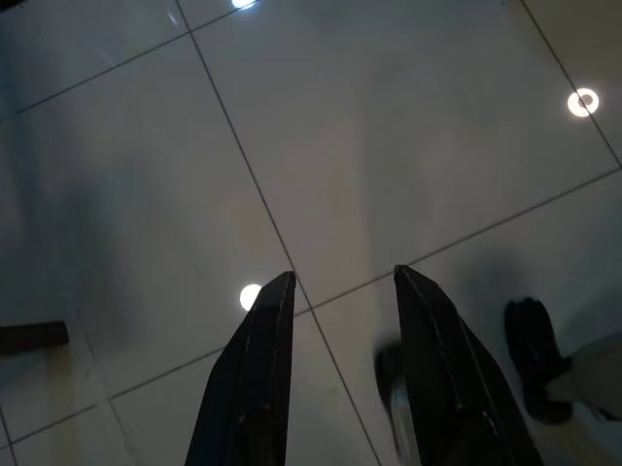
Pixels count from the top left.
Find which of pixel x=364, y=365 and pixel x=100, y=119 lies farther from the camera.
Answer: Pixel x=100, y=119.
How far from the camera would you say pixel x=582, y=122 is? Answer in inches. Round it. Spell it out.
Answer: Twenty-seven inches.
Could you estimate how far pixel x=289, y=281 is from the camera? Answer in inches. Round it. Spell it out.
Answer: Four inches.
What's the depth of pixel x=189, y=347 in this frame? Answer in inches. Round it. Spell it out.
Answer: Twenty-seven inches.
How far is pixel x=189, y=347 from pixel x=352, y=448? Answer in inches. Round it. Spell it out.
Answer: Twelve inches.
Where along the depth axis is pixel x=352, y=448, counting from the camera? Answer in inches. Round it. Spell it out.
Answer: Twenty-five inches.
